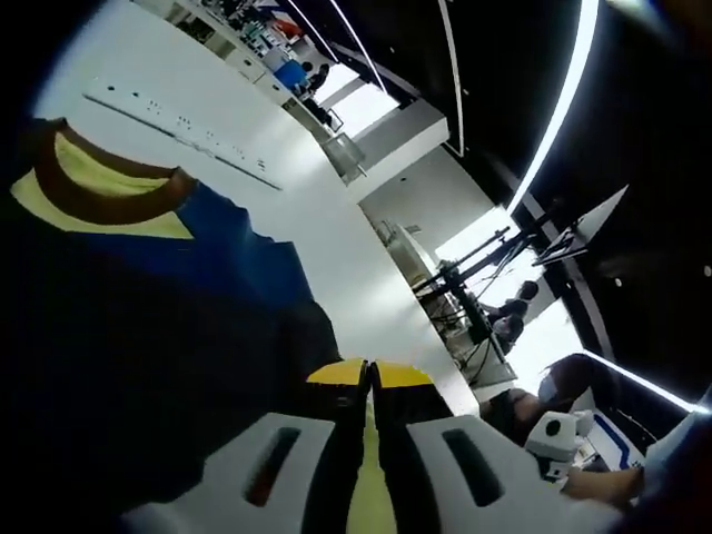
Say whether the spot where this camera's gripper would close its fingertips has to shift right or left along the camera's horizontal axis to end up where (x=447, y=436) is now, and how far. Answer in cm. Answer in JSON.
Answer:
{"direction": "right", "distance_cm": 2.8}

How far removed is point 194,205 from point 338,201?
426 millimetres

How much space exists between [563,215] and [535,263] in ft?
8.98

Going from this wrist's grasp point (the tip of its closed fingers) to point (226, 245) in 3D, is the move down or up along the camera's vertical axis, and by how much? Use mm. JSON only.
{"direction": "up", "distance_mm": 61}

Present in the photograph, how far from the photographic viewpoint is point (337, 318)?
22.6 centimetres

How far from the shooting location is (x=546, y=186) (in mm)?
2661

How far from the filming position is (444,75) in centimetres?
257.7

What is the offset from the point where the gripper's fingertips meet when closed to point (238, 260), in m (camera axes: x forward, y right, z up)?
(0.019, -0.086, 0.051)

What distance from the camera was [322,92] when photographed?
480.1 centimetres

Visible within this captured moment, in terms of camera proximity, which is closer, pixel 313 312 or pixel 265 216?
pixel 313 312

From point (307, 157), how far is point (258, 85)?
1702 millimetres

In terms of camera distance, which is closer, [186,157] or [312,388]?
[312,388]

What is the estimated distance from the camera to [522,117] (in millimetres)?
2060

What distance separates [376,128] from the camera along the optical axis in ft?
12.64

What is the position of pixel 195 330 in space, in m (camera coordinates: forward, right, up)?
(0.089, -0.085, -0.035)

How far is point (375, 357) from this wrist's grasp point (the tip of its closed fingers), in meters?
0.13

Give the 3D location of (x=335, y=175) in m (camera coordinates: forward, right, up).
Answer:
(0.742, -0.107, 0.286)

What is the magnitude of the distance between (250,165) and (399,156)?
4107mm

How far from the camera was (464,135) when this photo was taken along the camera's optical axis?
3670 mm

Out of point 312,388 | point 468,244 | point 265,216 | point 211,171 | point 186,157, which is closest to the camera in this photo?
point 312,388

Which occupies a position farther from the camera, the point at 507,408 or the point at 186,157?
the point at 507,408

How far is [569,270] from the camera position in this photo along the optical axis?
296.1 cm

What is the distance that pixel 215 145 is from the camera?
0.20m

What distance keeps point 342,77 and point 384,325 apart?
21.820ft

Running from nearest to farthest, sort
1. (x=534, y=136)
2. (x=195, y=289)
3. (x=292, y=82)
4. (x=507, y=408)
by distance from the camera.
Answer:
1. (x=195, y=289)
2. (x=507, y=408)
3. (x=292, y=82)
4. (x=534, y=136)

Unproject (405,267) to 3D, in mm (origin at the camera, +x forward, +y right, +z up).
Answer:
(2287, 373, -64)

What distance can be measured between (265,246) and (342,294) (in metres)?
0.12
